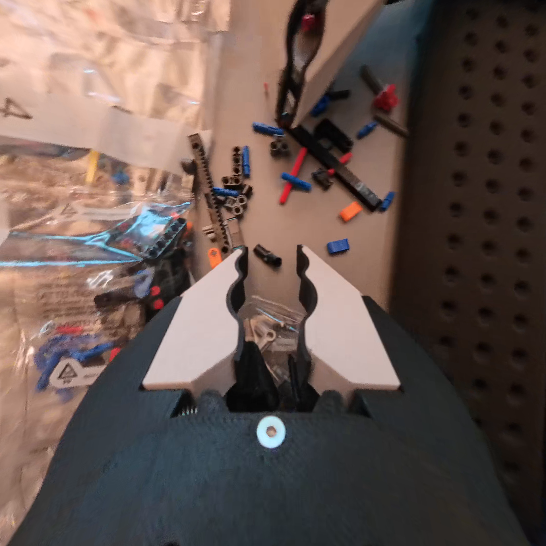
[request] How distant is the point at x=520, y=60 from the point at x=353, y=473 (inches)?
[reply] The point at x=353, y=473 and the point at x=520, y=60 sit about 11.0 in from each other.
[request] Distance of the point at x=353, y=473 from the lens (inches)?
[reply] The point at x=353, y=473 is at a depth of 1.7 in.
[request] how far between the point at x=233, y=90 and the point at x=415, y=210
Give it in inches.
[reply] The point at x=233, y=90 and the point at x=415, y=210 sit about 6.6 in from each other.
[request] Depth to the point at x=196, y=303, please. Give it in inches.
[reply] The estimated depth of the point at x=196, y=303 from the camera is 3.5 in.
